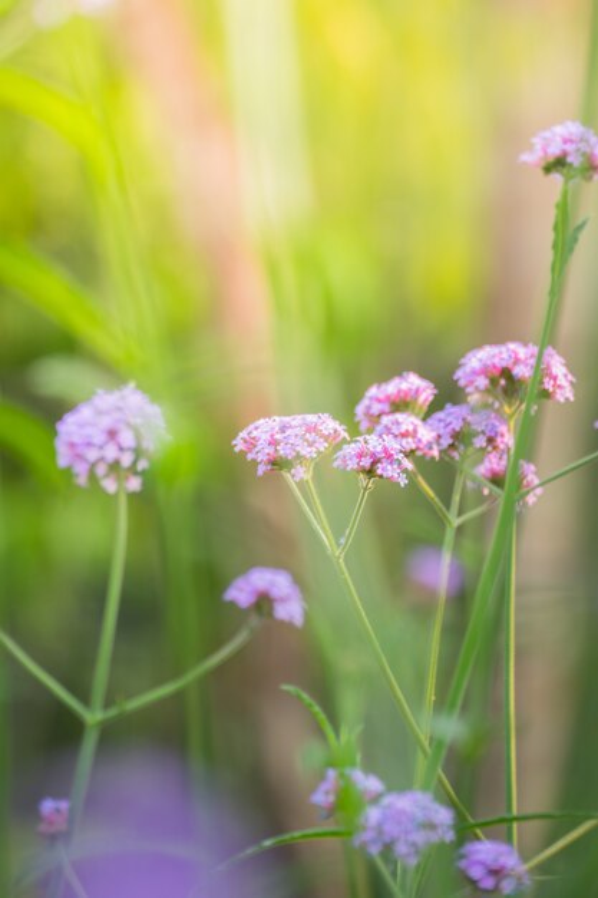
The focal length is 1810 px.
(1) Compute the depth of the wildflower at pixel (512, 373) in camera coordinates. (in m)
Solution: 0.478 m.
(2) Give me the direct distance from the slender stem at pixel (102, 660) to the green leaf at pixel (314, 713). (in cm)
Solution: 8.6 cm.
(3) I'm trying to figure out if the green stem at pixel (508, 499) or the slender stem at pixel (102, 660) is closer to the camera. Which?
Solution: The green stem.
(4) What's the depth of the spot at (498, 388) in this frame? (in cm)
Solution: 48.2 cm.
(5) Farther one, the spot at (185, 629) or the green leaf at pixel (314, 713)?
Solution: The spot at (185, 629).
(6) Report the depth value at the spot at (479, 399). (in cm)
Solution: 48.8 cm.
